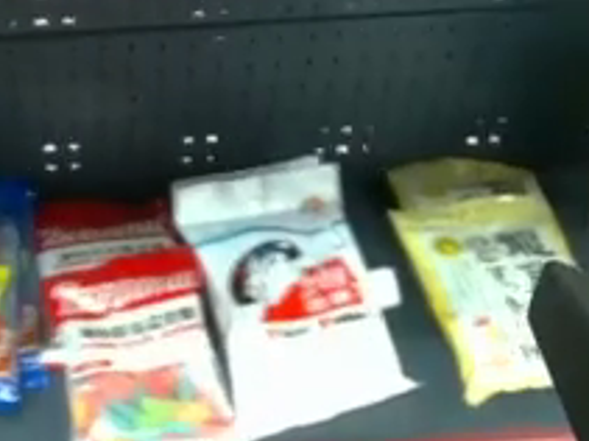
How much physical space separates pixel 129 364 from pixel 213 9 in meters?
0.284

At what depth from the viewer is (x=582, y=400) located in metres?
0.122

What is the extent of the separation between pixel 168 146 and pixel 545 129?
346 mm

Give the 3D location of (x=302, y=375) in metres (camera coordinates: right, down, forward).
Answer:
(0.004, 0.114, 0.676)

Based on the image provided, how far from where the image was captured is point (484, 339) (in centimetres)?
72.8

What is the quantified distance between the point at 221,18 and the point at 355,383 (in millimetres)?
301

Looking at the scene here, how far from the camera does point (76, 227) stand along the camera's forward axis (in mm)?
772

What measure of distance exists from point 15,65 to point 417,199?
14.44 inches

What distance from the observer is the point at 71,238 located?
757 mm

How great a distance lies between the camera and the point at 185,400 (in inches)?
25.51

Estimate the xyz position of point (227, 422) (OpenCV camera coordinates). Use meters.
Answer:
(-0.049, 0.145, 0.648)

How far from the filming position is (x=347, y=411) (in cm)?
68.1

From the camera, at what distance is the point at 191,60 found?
29.91 inches

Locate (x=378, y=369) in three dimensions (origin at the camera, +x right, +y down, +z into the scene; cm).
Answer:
(5.9, 11.2, 69.6)

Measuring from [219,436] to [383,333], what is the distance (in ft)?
0.503

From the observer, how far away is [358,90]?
2.704 feet

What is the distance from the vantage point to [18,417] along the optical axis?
2.057 feet

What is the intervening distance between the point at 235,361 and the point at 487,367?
0.187m
